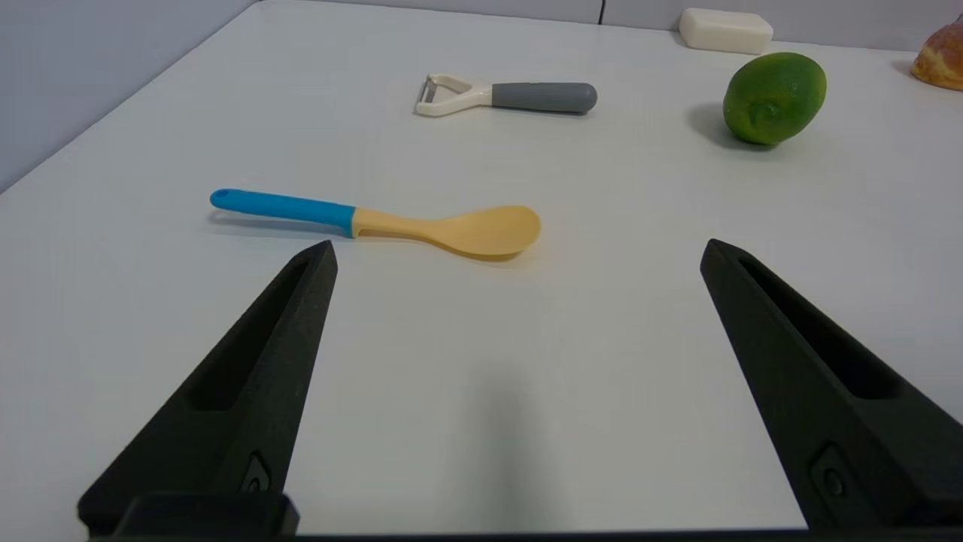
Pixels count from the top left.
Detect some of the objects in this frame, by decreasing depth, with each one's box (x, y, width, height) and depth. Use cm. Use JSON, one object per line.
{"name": "white soap bar", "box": [679, 8, 94, 46], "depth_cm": 52.0}
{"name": "gray and white peeler", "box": [415, 74, 182, 43], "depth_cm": 38.1}
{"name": "blue and yellow spoon", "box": [210, 189, 331, 69], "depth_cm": 27.1}

